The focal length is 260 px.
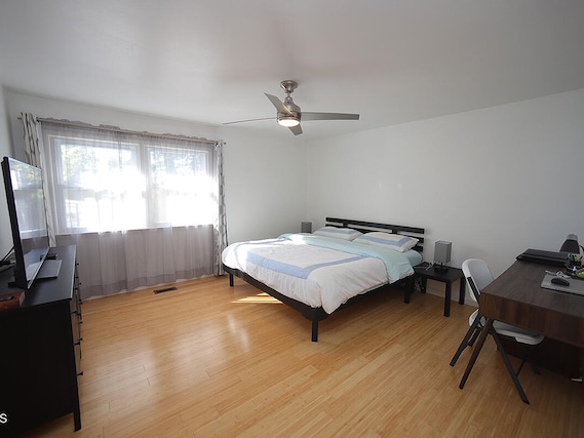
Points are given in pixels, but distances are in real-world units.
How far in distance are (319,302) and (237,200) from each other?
2.88 meters

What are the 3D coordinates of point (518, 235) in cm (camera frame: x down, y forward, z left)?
(20, 300, -275)

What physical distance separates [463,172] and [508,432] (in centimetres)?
287

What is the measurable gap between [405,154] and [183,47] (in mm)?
3340

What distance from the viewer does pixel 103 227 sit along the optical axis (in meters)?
3.66

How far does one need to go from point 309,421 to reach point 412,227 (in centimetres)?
317

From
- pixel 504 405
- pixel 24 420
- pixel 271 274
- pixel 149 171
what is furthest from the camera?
pixel 149 171

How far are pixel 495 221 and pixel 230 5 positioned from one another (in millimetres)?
3609

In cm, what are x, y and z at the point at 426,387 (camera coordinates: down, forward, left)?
(133, 199, -107)

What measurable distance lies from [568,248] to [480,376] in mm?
1292

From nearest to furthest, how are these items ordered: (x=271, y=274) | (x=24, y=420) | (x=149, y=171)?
(x=24, y=420) < (x=271, y=274) < (x=149, y=171)

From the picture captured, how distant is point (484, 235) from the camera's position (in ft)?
10.7

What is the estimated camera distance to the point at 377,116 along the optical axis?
366cm

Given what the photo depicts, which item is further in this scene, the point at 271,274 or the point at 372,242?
the point at 372,242

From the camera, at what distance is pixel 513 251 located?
3051 mm

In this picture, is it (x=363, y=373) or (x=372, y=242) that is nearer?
(x=363, y=373)

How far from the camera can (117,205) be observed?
3.73 m

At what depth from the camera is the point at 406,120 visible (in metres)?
3.84

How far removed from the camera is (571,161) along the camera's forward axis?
2.63 m

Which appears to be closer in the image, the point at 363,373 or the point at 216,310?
the point at 363,373

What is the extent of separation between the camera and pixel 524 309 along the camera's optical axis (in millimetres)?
1638

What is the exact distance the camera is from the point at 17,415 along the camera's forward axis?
1513 millimetres

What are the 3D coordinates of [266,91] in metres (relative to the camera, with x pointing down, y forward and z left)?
(-1.36, 2.76, 0.27)
